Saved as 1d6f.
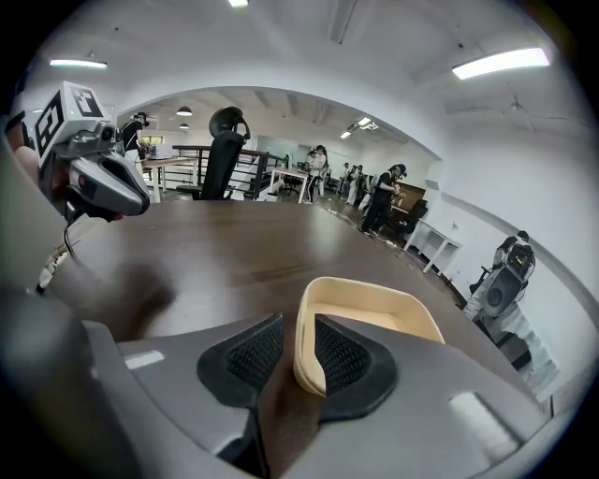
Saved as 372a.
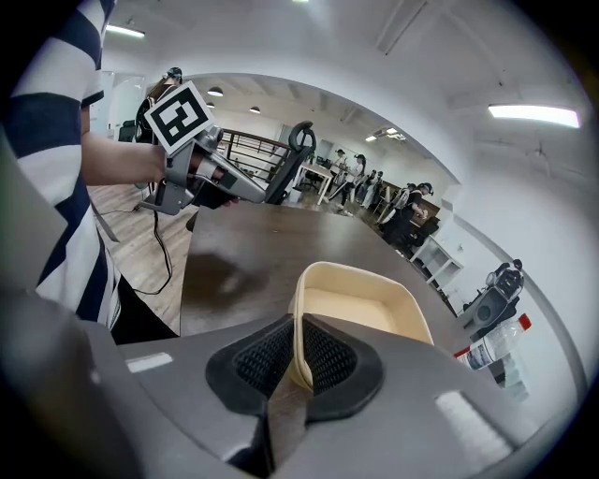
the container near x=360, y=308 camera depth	7 inches
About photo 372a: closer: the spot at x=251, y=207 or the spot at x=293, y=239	The spot at x=293, y=239
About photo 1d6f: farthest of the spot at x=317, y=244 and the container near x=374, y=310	The spot at x=317, y=244
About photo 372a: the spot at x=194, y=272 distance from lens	8 inches
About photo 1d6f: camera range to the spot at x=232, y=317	6 inches
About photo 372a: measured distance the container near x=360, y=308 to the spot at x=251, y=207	17 inches
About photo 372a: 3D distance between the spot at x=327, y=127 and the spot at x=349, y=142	41 inches
